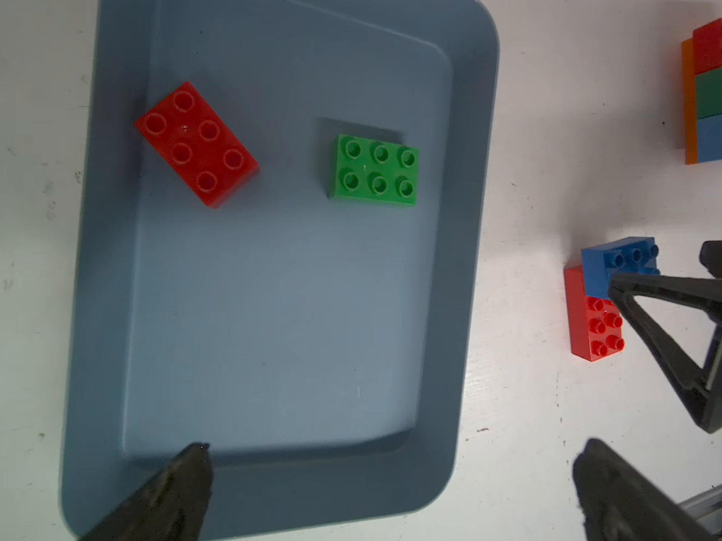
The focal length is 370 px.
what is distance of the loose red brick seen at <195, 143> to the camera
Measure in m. 0.185 metres
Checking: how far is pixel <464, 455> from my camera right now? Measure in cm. 26.3 centimetres
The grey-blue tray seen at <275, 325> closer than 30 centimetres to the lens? yes
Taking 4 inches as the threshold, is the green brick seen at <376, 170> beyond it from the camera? yes
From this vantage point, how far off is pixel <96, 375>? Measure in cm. 18.3 centimetres
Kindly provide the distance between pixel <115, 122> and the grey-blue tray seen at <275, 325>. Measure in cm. 12.0 centimetres
